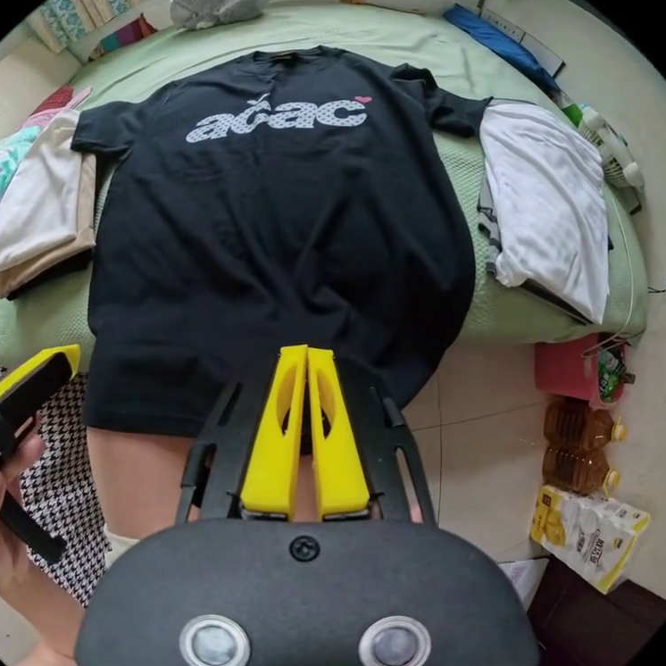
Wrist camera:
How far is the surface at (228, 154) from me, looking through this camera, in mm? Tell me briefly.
Estimated at 276 mm.
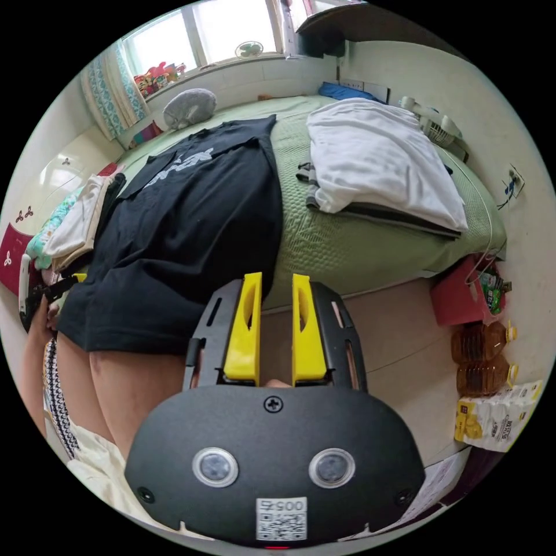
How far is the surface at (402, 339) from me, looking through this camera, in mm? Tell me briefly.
Estimated at 491 mm.
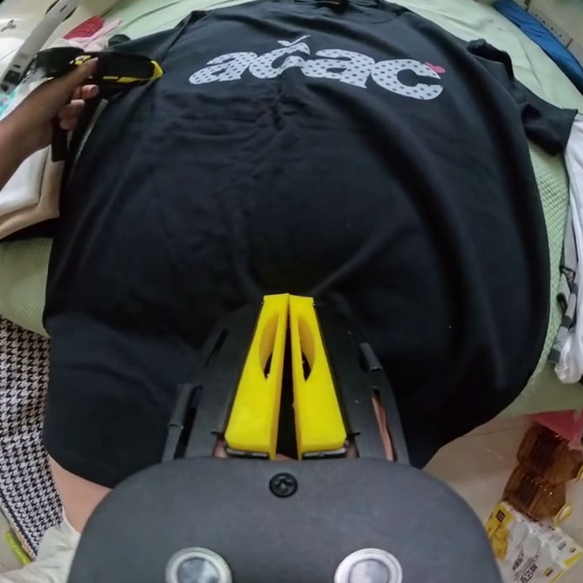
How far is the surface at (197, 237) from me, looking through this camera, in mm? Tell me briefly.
Estimated at 161 mm.
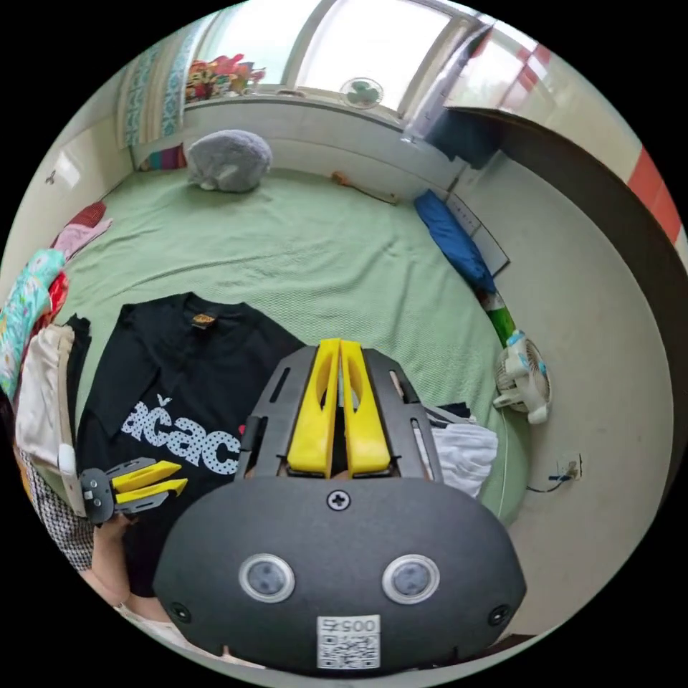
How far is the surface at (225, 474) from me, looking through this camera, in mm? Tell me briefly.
Estimated at 244 mm.
